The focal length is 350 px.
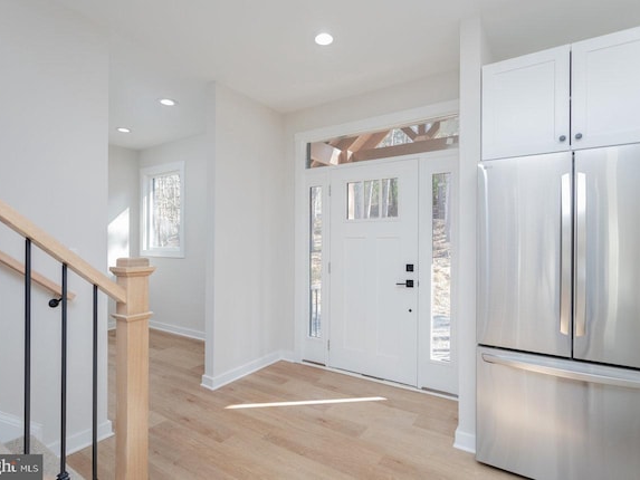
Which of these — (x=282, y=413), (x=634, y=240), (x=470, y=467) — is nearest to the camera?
(x=634, y=240)

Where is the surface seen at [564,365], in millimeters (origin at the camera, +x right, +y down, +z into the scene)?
(1296, 665, 1857)

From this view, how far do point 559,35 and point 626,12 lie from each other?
0.35 meters

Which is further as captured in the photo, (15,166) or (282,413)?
(282,413)

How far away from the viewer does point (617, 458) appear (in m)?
1.74

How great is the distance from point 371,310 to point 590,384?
5.97 ft

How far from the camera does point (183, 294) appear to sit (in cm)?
495

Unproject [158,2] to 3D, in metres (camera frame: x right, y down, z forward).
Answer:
(-0.98, -1.44, 2.15)

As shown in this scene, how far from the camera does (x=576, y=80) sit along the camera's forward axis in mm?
1914

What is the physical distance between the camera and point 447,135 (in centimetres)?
301

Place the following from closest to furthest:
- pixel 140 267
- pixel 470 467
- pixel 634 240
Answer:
pixel 140 267 → pixel 634 240 → pixel 470 467

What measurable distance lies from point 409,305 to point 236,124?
2.35m

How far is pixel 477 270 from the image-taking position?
2.12 meters

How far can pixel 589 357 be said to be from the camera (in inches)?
71.6

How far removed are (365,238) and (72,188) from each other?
2.35 meters

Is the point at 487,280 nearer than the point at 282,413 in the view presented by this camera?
Yes

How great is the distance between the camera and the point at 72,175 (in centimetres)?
218

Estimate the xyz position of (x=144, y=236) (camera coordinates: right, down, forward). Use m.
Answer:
(-2.67, -0.06, 5.40)

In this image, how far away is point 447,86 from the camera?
9.71 feet

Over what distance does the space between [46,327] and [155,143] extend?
3709mm

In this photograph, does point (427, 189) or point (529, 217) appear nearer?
point (529, 217)

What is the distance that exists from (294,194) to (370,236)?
994 millimetres

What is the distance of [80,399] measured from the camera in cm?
222
